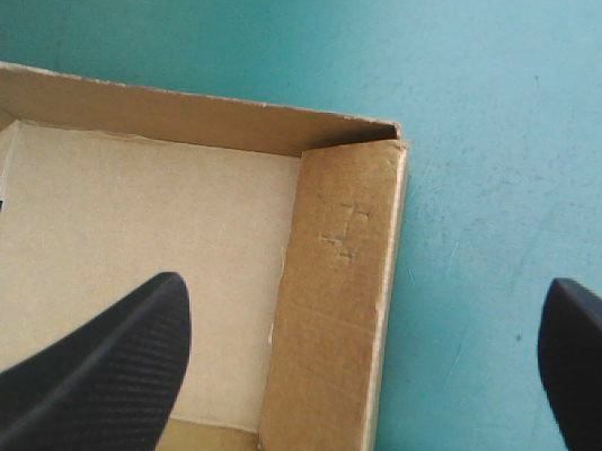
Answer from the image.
Operator: side-to-side offset of the box near column 272, row 204 from fingertips
1. 2.4 inches to the left
2. 2.4 inches to the right
Robot: 1
Operator: Would moving the gripper 5 inches in its pointing direction leave it still before the box near column 272, row 204?
1. Yes
2. No
Robot: 1
